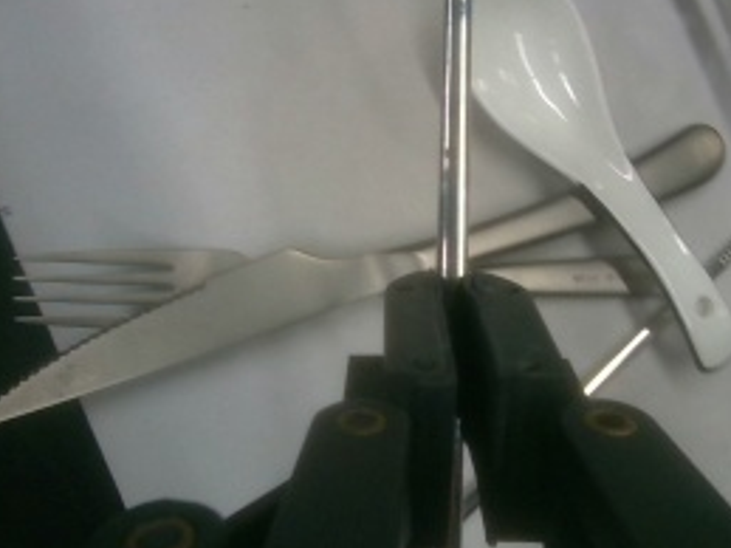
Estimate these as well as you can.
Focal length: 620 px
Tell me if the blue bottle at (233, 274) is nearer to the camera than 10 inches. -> I can't see the blue bottle here.
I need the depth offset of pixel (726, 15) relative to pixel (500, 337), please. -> Roughly 4.7 inches farther from the camera.
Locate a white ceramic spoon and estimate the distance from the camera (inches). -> (591, 122), 7.1 inches
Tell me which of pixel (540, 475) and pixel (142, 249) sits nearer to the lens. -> It looks like pixel (540, 475) is nearer.
